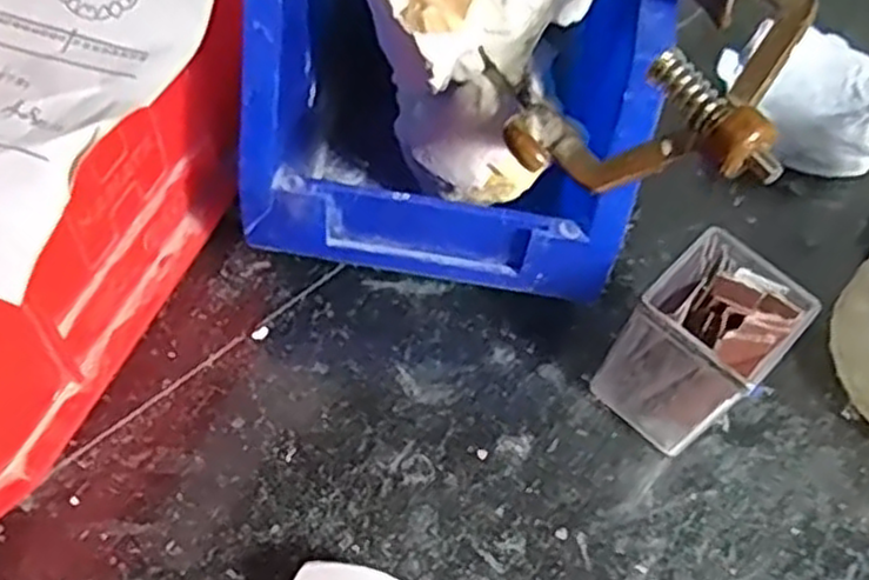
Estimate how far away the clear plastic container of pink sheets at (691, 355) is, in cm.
22.4
